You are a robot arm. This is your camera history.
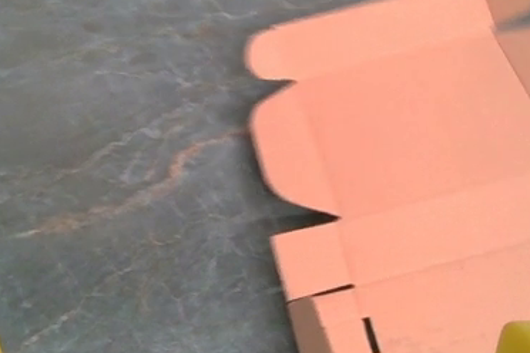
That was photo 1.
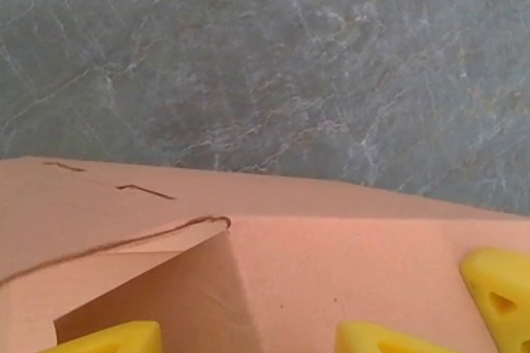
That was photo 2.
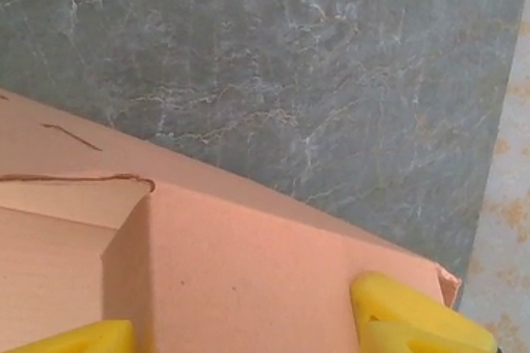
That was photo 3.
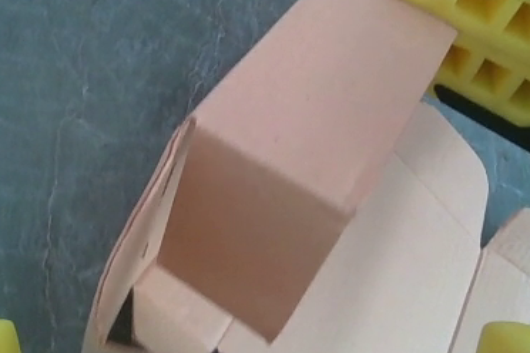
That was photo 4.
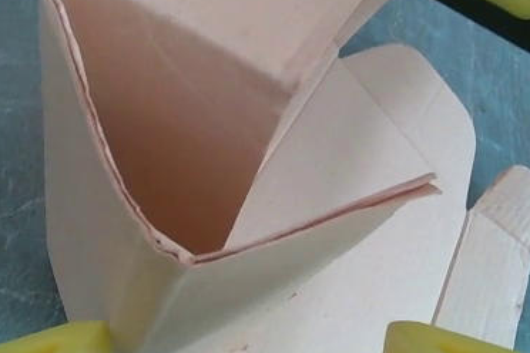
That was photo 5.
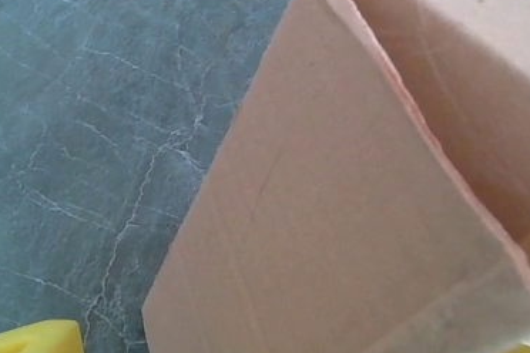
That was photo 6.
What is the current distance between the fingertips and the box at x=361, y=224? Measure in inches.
1.6 inches

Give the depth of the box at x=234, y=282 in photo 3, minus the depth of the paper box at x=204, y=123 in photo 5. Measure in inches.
1.1 inches

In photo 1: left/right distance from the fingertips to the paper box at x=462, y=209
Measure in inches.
right: 5.0 inches

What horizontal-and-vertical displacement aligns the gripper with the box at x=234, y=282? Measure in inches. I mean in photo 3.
left: 0.1 inches, then up: 0.0 inches

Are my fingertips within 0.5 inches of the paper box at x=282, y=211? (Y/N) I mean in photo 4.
N

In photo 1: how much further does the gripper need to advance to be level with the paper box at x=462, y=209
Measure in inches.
8.3 inches

